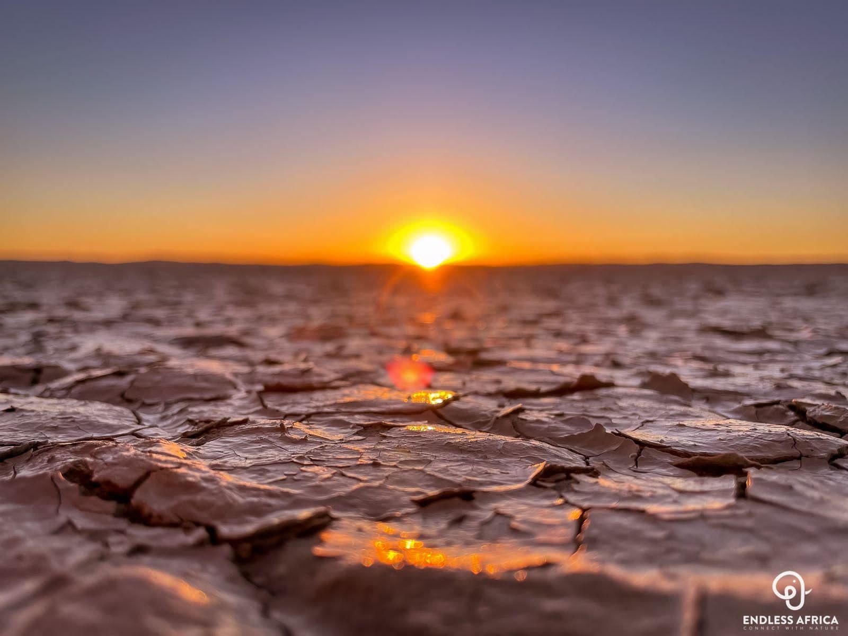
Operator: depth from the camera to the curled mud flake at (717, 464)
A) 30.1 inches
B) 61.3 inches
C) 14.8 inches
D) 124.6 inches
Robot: C)
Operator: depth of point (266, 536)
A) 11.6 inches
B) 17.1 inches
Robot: A)
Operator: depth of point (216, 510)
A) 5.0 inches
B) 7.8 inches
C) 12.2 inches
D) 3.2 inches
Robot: C)
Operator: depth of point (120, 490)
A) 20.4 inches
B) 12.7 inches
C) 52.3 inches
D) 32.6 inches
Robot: B)
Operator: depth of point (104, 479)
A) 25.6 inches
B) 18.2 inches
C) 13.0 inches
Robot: C)
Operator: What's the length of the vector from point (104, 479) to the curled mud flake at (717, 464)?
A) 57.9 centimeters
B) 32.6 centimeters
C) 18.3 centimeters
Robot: B)
